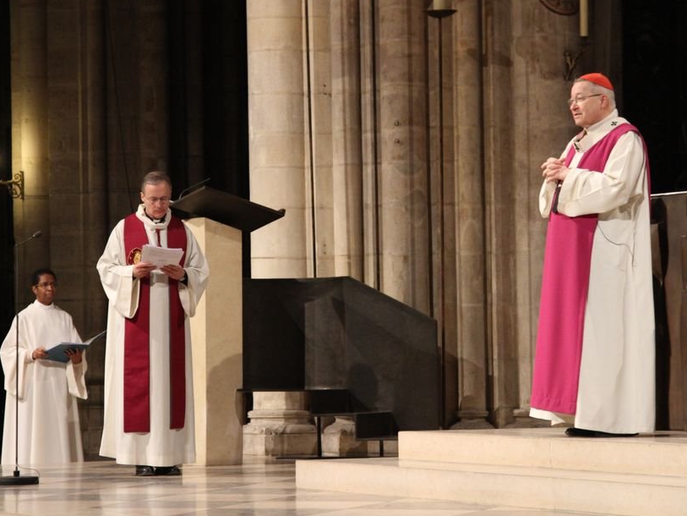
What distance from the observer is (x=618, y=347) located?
7366mm

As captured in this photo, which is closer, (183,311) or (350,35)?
(183,311)

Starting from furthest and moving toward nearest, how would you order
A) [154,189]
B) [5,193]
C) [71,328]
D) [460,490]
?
[5,193] → [71,328] → [154,189] → [460,490]

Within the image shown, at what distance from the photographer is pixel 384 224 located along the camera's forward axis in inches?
493

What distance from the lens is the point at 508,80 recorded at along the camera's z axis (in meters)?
12.7

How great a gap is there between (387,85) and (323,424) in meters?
2.74

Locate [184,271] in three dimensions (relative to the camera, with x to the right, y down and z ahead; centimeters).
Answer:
(-96, 8, 943)

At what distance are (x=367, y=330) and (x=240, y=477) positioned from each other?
2.17 meters

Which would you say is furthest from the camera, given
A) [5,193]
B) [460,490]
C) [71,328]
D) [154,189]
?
[5,193]

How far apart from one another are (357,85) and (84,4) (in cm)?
603

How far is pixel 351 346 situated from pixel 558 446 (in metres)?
3.93

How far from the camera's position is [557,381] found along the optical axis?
7486 millimetres

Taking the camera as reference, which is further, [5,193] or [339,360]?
[5,193]

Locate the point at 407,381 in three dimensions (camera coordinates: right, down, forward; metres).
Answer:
(0.45, 0.87, 11.08)

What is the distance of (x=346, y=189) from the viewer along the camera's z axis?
12.5m

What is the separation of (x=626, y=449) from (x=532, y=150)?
5.97 m

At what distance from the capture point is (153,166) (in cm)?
1798

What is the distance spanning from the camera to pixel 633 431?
7297 mm

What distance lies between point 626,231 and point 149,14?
11707mm

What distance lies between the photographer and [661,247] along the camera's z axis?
26.2 feet

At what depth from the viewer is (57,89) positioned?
17.5 metres

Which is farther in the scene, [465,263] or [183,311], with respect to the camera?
[465,263]

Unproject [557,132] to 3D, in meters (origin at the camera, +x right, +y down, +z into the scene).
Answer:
(1.70, -1.00, 12.52)
